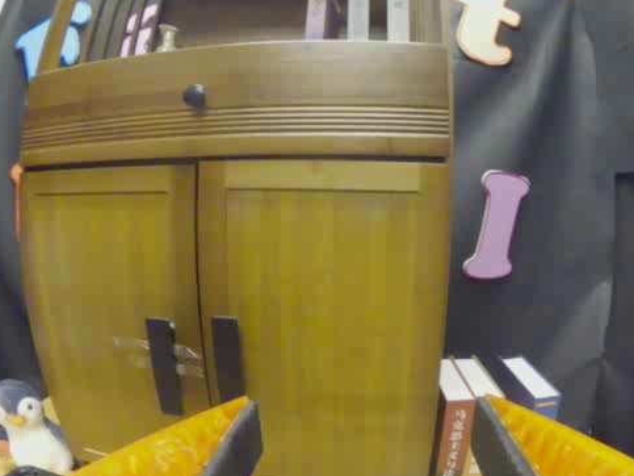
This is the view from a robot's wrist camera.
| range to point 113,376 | 19.4 in. |
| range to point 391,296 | 17.4 in. |
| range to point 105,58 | 24.3 in. |
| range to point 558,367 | 38.7 in. |
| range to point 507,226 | 38.6 in. |
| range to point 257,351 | 18.4 in. |
